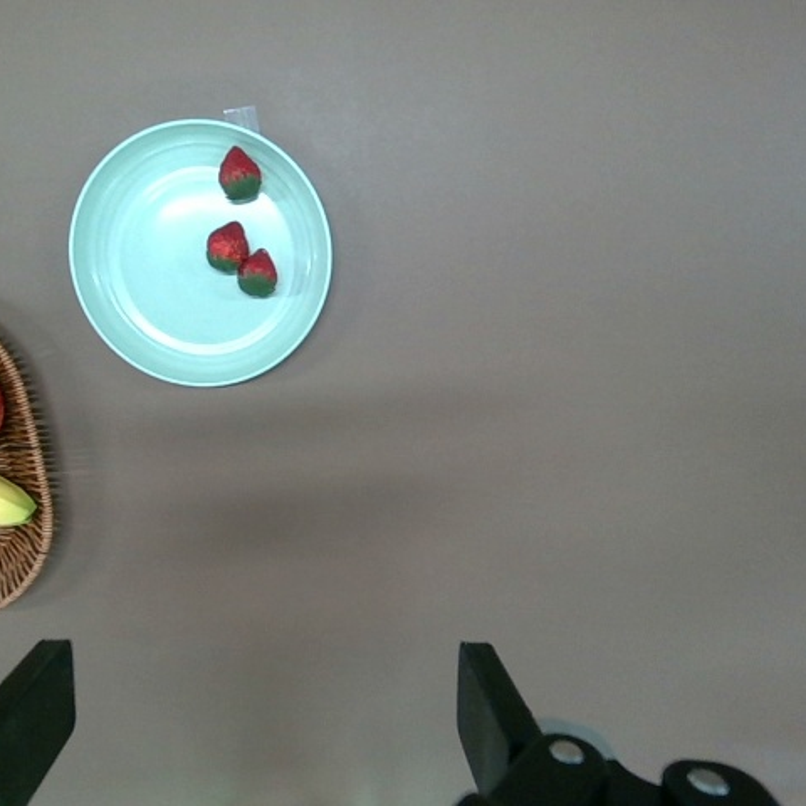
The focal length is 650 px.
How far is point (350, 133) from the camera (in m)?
0.497
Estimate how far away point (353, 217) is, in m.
0.510
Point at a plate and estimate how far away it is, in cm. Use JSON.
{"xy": [145, 286], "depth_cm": 51.4}
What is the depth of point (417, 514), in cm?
56.4
